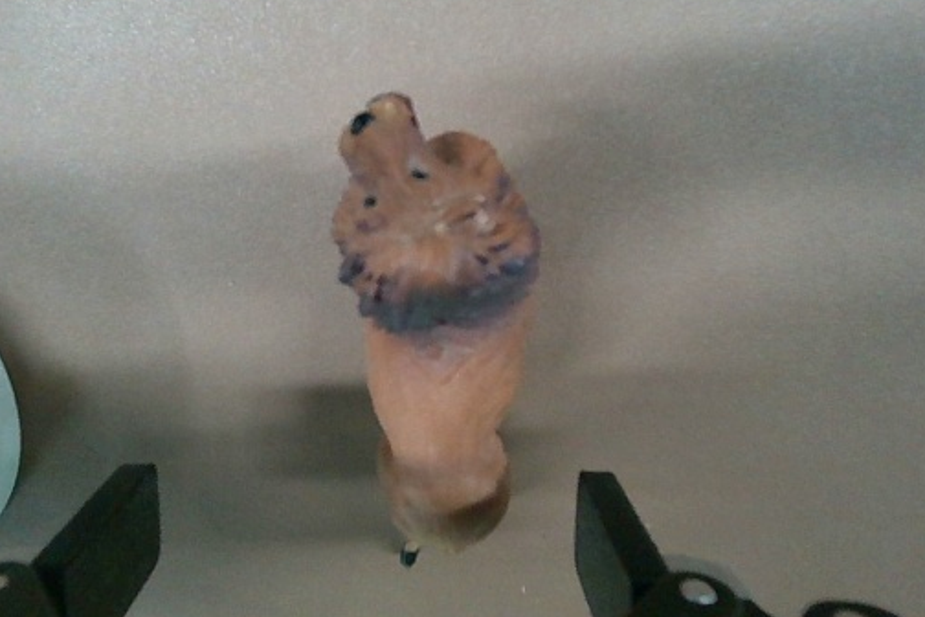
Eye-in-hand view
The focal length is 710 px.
> How far do I shift left or right to line up with the lion statue at (434, 331), in millimeters?
14 right
> Which one, up or down in the camera frame, makes the tool point straight at the lion statue at (434, 331)?
up
